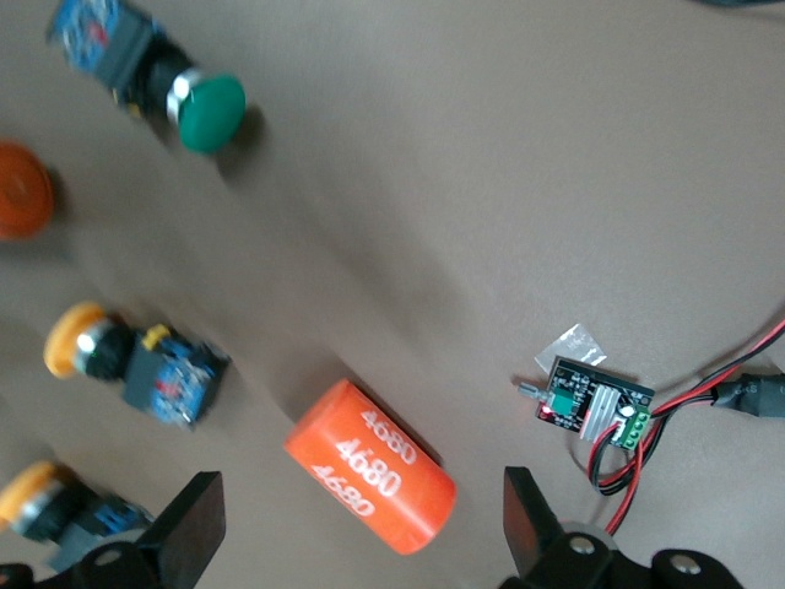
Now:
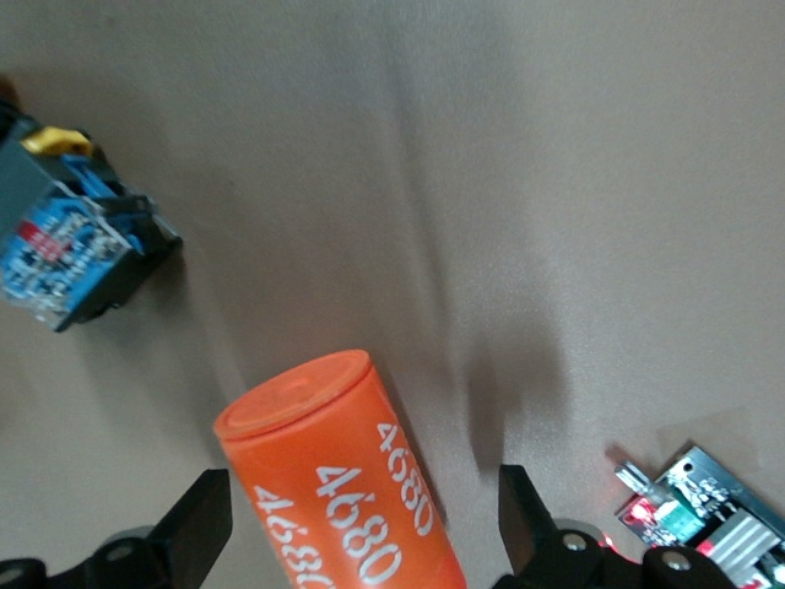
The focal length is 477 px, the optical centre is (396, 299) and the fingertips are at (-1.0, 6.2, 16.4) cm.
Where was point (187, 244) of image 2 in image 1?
[234, 359]
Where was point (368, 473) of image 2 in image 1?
[364, 439]
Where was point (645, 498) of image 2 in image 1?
[542, 400]
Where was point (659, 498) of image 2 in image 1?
[545, 396]
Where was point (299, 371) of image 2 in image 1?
[317, 403]
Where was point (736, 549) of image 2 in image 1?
[601, 406]
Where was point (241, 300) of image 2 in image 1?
[273, 377]
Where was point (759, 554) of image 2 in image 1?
[614, 404]
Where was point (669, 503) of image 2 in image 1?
[551, 397]
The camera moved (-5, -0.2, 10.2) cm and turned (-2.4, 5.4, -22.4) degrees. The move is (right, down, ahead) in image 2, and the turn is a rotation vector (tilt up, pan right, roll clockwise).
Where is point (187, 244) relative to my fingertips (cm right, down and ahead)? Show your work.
Same point in image 1: (234, 359)
Lens distortion: small, but the shift is too small to rely on once the turn is undone
Depth by eye ≈ 14.8 cm
Right of the camera = (x - centre x) × depth / focal length = (187 - 396) × 14.8 / 477 = -6.5 cm
Down from the camera = (y - centre y) × depth / focal length = (244 - 299) × 14.8 / 477 = -1.7 cm
Offset = (right, down, depth) - fingertips = (-6.5, -1.7, 14.8) - (-1.0, 6.2, 16.4) = (-5.5, -7.9, -1.6) cm
Would the fingertips close on that exact spot? no
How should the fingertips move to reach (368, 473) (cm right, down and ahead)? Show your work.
Same point in image 1: (364, 439)
Lens distortion: small
With the camera's turn undone = (364, 439) rotated by (2.4, -5.4, 22.4) degrees = (272, 389)
Disparity in x = 272 - 368 = -96 px
Pixels from centre = 272 - 396 = -124 px
Depth = (focal length × move right - pixels from centre × move ahead) / disparity = (477 × (-5) - (-124) × 10.2) / (-96) = (-2385 - (-1264.8)) / (-96) = -1120.2 / (-96) = 11.7 cm
Right of the camera = (x - centre x) × depth / focal length = (368 - 396) × 11.7 / 477 = -0.7 cm
Down from the camera = (y - centre y) × depth / focal length = (473 - 299) × 11.7 / 477 = 4.3 cm
Offset = (right, down, depth) - fingertips = (-0.7, 4.3, 11.7) - (-1.0, 6.2, 16.4) = (0.3, -1.9, -4.7) cm
Would the fingertips close on that exact spot? no
